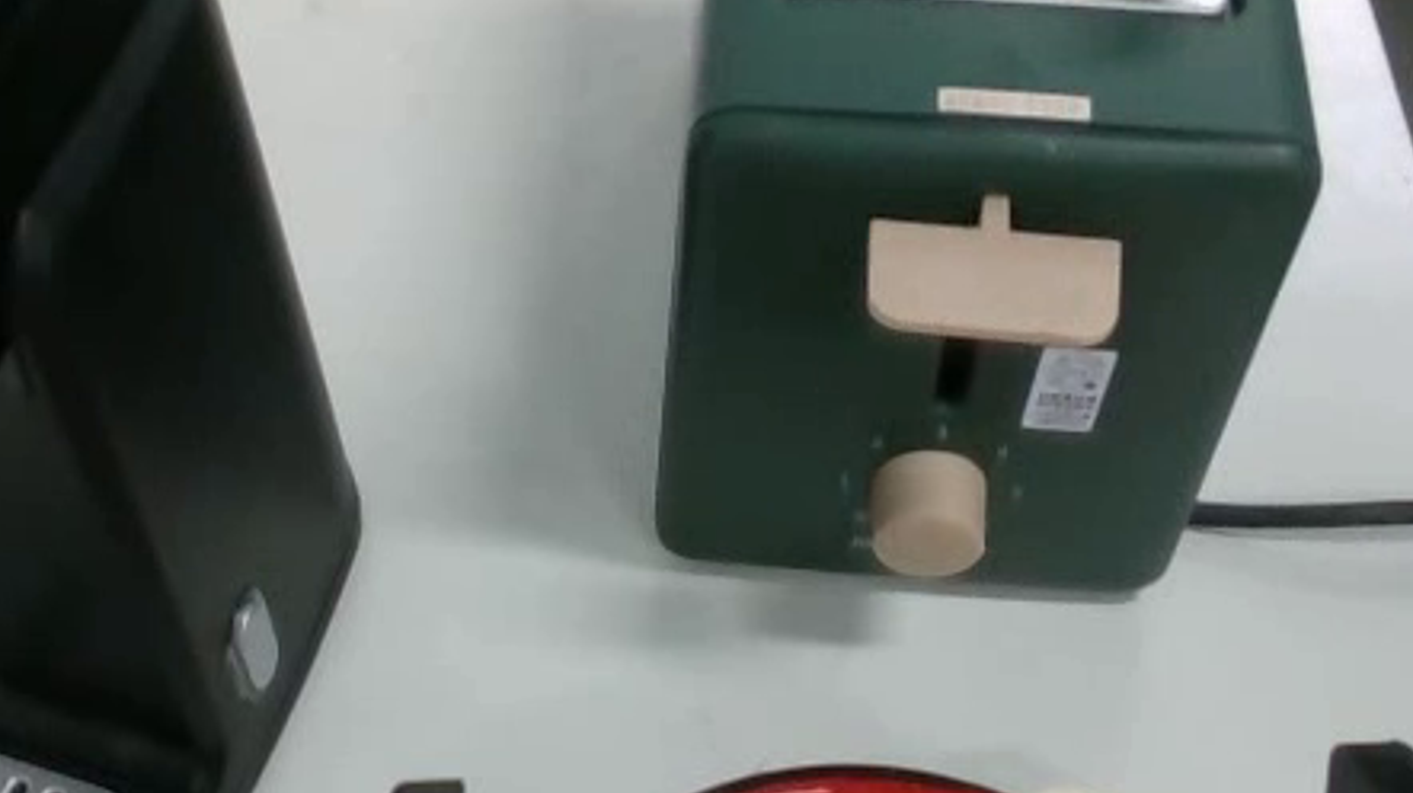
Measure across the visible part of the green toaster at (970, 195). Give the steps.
Actual size ≈ 12.4 cm
Edges: (689, 170), (1303, 226)
Size in pixels = √((1303 − 689)² + (226 − 170)²) = 617 px
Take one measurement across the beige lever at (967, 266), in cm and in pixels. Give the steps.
Actual size ≈ 4.9 cm
Edges: (872, 260), (1120, 278)
Size in pixels = √((1120 − 872)² + (278 − 260)²) = 249 px
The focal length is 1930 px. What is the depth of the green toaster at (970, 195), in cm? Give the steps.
Depth = focal length × actual size ÷ size in pixels = 1930 × 12.4 ÷ 617 = 38.8 cm
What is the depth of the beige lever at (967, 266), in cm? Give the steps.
Depth = focal length × actual size ÷ size in pixels = 1930 × 4.9 ÷ 249 = 38.0 cm
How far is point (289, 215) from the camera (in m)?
0.594
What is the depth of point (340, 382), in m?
0.557
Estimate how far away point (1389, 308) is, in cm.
57.4
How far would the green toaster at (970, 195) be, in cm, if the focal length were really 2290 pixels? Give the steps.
Depth = focal length × actual size ÷ size in pixels = 2290 × 12.4 ÷ 617 = 46.0 cm
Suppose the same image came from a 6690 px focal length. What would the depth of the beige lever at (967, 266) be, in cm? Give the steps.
Depth = focal length × actual size ÷ size in pixels = 6690 × 4.9 ÷ 249 = 131.7 cm
